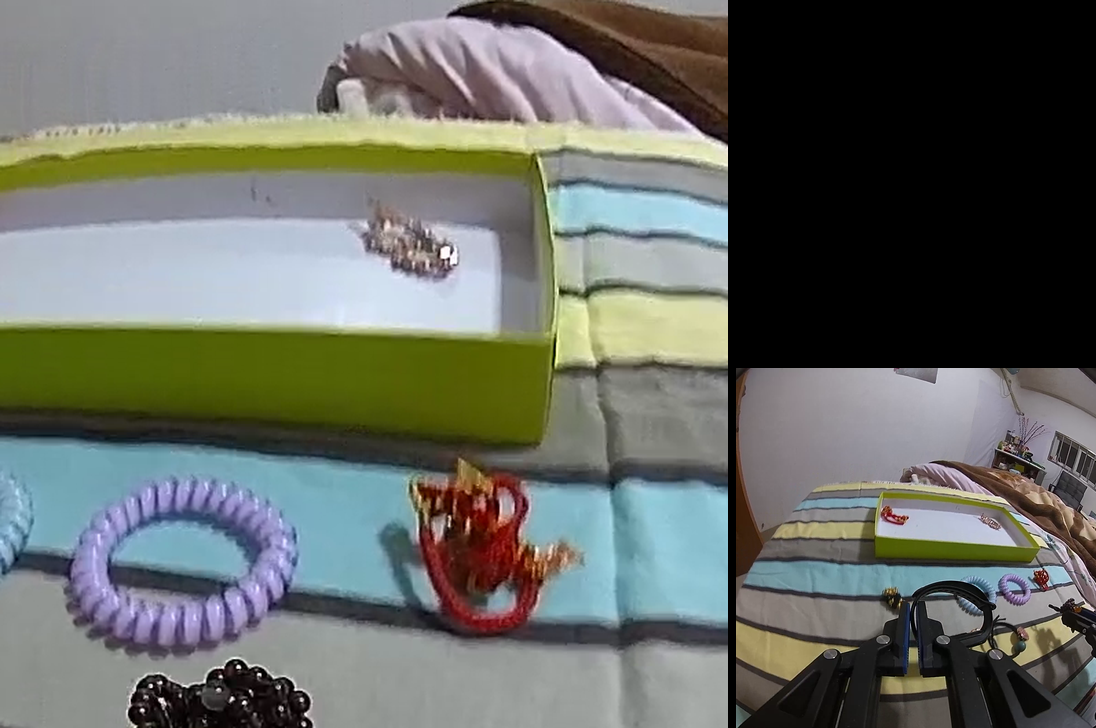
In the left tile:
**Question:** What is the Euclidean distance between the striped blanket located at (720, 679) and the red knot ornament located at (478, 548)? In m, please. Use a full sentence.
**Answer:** The straight-line distance between the striped blanket located at (720, 679) and the red knot ornament located at (478, 548) is 0.062 meters.

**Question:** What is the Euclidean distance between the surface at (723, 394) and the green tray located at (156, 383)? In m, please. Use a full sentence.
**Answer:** The straight-line distance between the surface at (723, 394) and the green tray located at (156, 383) is 0.170 meters.

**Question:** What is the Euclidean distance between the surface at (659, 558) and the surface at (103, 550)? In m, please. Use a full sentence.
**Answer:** The straight-line distance between the surface at (659, 558) and the surface at (103, 550) is 0.136 meters.

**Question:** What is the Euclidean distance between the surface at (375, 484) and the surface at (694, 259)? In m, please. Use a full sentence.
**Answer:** The straight-line distance between the surface at (375, 484) and the surface at (694, 259) is 0.183 meters.

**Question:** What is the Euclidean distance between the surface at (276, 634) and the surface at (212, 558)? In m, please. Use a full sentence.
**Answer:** The straight-line distance between the surface at (276, 634) and the surface at (212, 558) is 0.030 meters.

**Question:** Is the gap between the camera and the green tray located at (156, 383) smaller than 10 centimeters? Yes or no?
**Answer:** No

